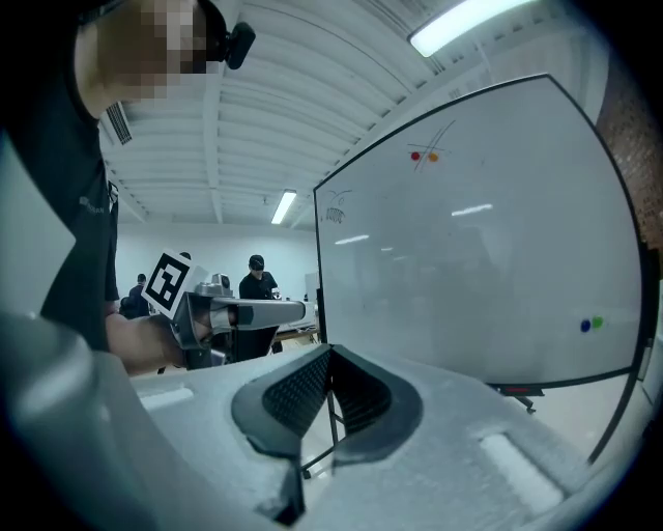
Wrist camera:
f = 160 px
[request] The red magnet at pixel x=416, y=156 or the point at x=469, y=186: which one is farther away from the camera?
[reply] red magnet at pixel x=416, y=156
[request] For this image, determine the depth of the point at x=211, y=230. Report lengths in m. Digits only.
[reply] 3.00
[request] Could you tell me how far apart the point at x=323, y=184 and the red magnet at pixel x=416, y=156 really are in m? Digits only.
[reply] 0.50
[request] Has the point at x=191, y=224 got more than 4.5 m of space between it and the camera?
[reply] nope
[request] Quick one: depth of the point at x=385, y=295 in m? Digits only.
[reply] 0.53
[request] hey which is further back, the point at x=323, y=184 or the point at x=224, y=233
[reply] point at x=224, y=233
